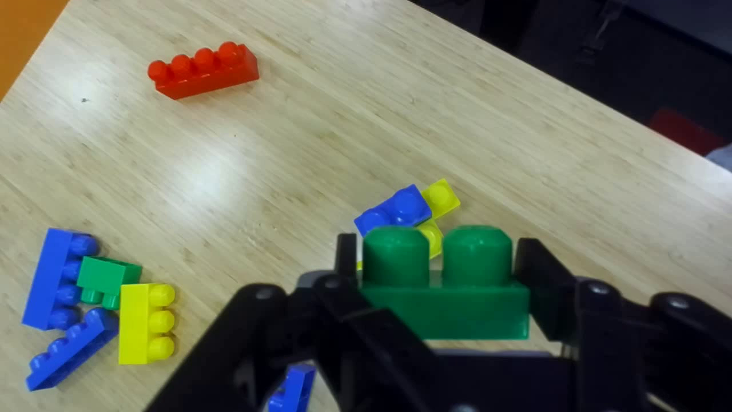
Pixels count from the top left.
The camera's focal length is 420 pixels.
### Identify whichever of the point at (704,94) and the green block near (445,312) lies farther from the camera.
point at (704,94)

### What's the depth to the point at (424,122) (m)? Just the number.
0.518

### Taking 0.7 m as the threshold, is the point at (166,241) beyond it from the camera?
Nope

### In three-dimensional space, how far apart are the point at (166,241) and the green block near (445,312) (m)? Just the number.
0.504

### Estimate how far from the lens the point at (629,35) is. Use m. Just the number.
1.395

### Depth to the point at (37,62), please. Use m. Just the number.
0.637

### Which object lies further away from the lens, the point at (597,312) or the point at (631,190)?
point at (631,190)

